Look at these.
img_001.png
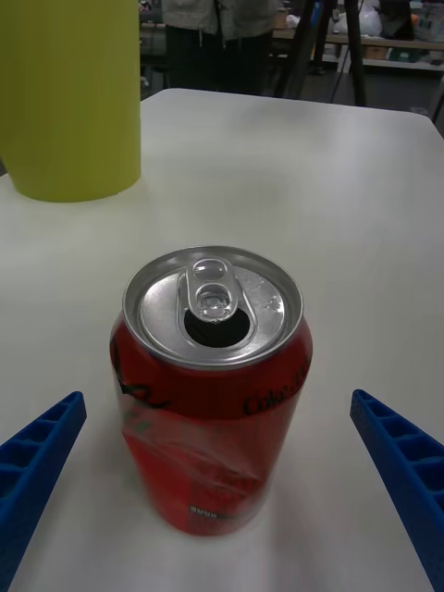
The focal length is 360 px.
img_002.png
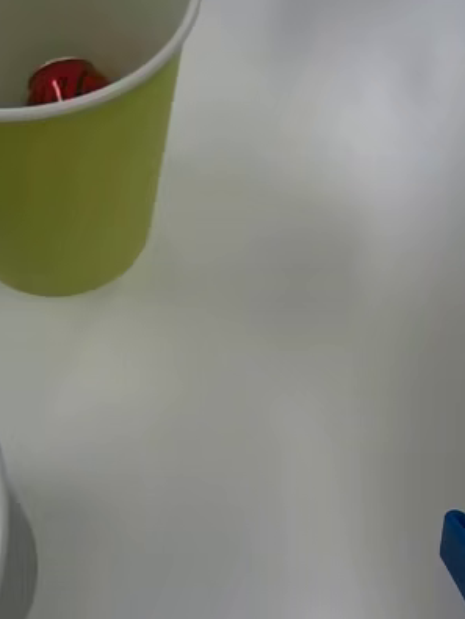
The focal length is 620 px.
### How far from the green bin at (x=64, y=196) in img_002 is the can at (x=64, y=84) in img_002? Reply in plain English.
The can at (x=64, y=84) in img_002 and the green bin at (x=64, y=196) in img_002 are 5.4 inches apart.

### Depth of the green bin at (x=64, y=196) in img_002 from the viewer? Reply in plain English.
The picture puts the green bin at (x=64, y=196) in img_002 at a depth of 14.6 inches.

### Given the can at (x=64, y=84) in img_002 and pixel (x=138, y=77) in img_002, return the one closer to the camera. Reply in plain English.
Between the can at (x=64, y=84) in img_002 and pixel (x=138, y=77) in img_002, the lens is nearest to pixel (x=138, y=77) in img_002.

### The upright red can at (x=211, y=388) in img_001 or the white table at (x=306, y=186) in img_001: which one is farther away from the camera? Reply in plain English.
Comparing how far the upright red can at (x=211, y=388) in img_001 and the white table at (x=306, y=186) in img_001 are from the camera, the farther is the white table.

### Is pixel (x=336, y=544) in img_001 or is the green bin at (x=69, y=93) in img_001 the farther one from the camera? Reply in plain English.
For pixel (x=336, y=544) in img_001 versus the green bin at (x=69, y=93) in img_001, the deeper object is the green bin at (x=69, y=93) in img_001.

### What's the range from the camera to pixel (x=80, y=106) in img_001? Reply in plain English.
Measured from the camera, pixel (x=80, y=106) in img_001 is 13.9 inches away.

